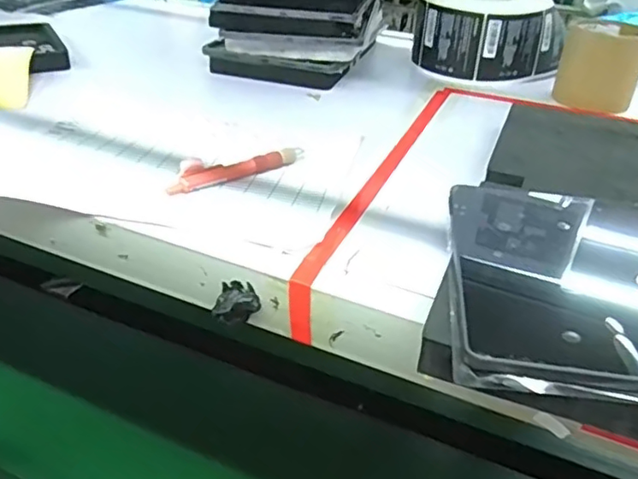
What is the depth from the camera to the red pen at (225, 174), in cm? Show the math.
Edge pixels: (167, 187), (303, 153)
Actual span across the line of sight: about 11.4 cm
Apparent span = sqrt((303 - 167)^2 + (187 - 153)^2) = 140 px
Focal length: about 580 px
Depth = focal length * actual span / apparent span = 580 * 11.4 / 140 = 47.2 cm
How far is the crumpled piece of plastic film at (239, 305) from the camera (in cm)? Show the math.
Edge pixels: (212, 308), (261, 307)
Actual span across the line of sight: about 3.2 cm
Apparent span = sqrt((261 - 212)^2 + (308 - 307)^2) = 49 px
Depth = focal length * actual span / apparent span = 580 * 3.2 / 49 = 37.9 cm
